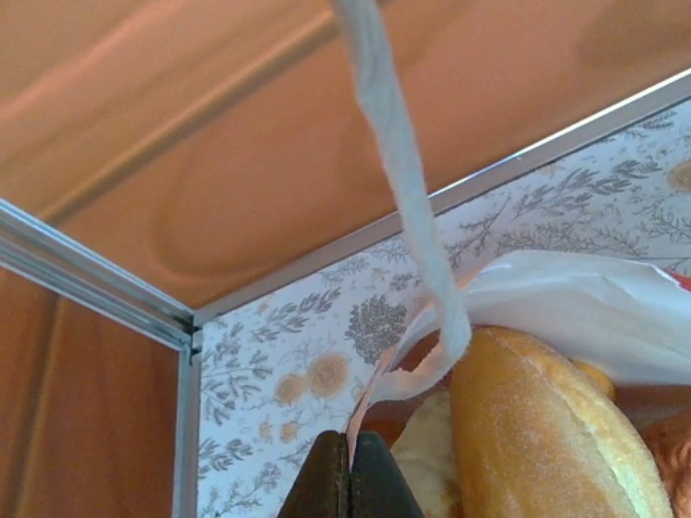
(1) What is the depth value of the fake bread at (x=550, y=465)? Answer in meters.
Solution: Depth: 0.137 m.
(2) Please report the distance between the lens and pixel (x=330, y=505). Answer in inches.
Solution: Looks like 2.6 in.
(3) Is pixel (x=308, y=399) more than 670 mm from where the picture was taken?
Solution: No
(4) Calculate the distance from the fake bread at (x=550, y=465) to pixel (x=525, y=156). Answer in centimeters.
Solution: Looks like 37.3 cm.
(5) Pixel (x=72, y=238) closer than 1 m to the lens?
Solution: Yes
